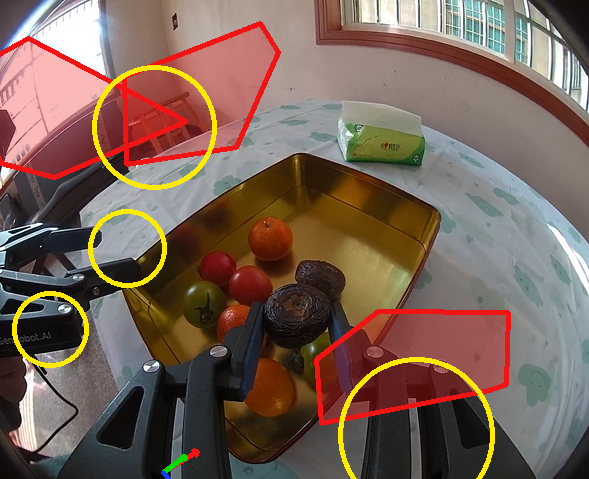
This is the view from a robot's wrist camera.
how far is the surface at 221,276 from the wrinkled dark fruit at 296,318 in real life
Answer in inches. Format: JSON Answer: {"estimate_in": 3.8}
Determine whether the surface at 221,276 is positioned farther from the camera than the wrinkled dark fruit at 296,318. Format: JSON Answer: {"estimate": true}
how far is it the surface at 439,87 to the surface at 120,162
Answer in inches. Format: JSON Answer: {"estimate_in": 89.6}
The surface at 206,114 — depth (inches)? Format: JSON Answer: {"estimate_in": 70.7}
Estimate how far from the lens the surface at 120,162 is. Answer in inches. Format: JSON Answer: {"estimate_in": 57.8}
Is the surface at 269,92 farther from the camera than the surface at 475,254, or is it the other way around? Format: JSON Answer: {"estimate": "surface at 269,92"}
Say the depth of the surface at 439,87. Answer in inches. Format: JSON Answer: {"estimate_in": 19.2}
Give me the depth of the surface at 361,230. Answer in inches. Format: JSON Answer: {"estimate_in": 9.0}
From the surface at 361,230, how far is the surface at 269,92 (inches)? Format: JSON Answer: {"estimate_in": 49.2}
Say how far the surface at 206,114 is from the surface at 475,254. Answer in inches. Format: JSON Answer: {"estimate_in": 91.6}
